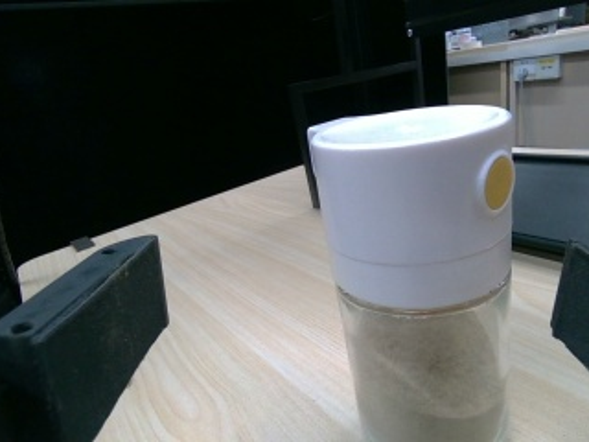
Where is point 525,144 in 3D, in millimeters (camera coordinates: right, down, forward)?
(991, -328, 1648)

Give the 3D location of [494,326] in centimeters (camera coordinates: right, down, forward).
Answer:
(6.2, 3.3, 12.1)

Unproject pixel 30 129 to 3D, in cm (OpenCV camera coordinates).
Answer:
(-73.4, -25.5, 115.9)

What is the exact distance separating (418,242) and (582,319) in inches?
1.58

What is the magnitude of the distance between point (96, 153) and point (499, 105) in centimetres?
157.9

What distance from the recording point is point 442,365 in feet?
0.40

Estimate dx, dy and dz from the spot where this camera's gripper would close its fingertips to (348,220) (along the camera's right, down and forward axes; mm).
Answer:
(0, -7, 1)

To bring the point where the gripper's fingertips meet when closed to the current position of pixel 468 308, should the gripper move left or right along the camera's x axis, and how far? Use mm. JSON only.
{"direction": "right", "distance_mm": 35}

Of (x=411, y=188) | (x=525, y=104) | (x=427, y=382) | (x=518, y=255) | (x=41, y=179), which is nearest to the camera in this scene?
(x=411, y=188)

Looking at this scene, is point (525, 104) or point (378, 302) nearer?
point (378, 302)

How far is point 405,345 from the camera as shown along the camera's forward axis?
0.399 feet

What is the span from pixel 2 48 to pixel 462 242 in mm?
1356

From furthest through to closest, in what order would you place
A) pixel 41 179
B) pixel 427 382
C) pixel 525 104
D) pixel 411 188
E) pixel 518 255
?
pixel 525 104, pixel 41 179, pixel 518 255, pixel 427 382, pixel 411 188

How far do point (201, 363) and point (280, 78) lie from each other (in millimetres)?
1510

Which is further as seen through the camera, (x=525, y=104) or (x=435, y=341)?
(x=525, y=104)

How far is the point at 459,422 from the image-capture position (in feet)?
0.44

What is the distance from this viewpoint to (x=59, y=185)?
1229 mm

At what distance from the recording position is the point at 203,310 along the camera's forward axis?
0.30 meters

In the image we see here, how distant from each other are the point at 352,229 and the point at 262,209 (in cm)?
39.3

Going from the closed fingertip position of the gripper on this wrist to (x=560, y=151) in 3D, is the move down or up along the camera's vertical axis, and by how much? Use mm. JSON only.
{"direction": "up", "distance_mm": 94}

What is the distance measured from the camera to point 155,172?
1386 millimetres

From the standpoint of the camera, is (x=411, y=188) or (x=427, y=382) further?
(x=427, y=382)

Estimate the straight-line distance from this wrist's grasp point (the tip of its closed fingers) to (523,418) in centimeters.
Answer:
12.5

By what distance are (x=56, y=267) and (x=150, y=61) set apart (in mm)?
1035

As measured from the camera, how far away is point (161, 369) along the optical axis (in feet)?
0.82

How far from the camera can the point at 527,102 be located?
1572mm

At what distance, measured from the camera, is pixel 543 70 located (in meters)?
1.48
